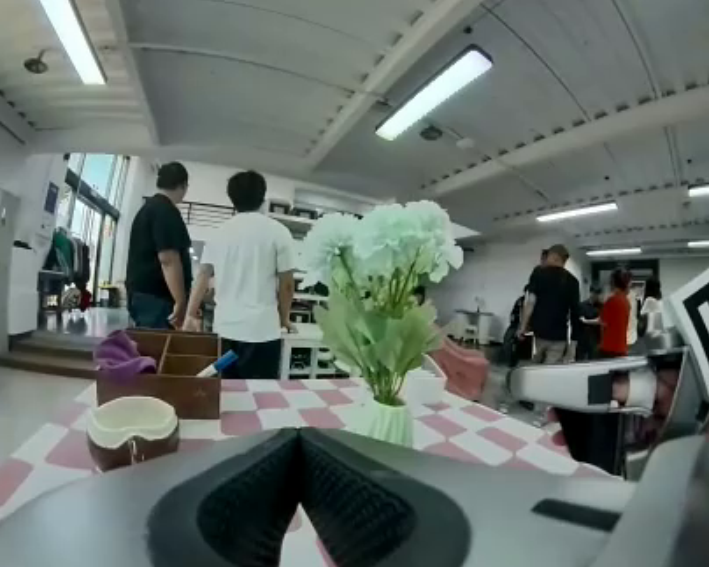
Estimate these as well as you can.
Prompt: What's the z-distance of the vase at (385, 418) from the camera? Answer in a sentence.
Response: Measured from the camera, the vase at (385, 418) is 7.7 inches away.

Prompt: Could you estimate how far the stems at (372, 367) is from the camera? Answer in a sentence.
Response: The image puts the stems at (372, 367) at a depth of 8.3 inches.

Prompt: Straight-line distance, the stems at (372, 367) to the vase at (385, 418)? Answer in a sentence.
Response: The direct distance between the stems at (372, 367) and the vase at (385, 418) works out to 1.6 inches.

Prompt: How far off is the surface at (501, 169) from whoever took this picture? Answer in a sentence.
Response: The estimated depth of the surface at (501, 169) from the camera is 122.0 inches.

